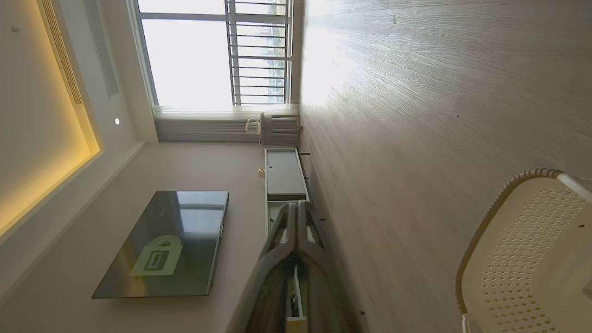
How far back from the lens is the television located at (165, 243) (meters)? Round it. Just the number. 2.0
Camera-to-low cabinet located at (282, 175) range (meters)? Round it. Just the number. 2.3
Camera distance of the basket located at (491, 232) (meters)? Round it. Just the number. 0.4
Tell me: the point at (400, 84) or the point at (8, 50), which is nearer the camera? point at (400, 84)
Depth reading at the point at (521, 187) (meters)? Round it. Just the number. 0.3
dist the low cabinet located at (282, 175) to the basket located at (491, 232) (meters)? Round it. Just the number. 1.9
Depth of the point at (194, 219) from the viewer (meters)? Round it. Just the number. 2.2
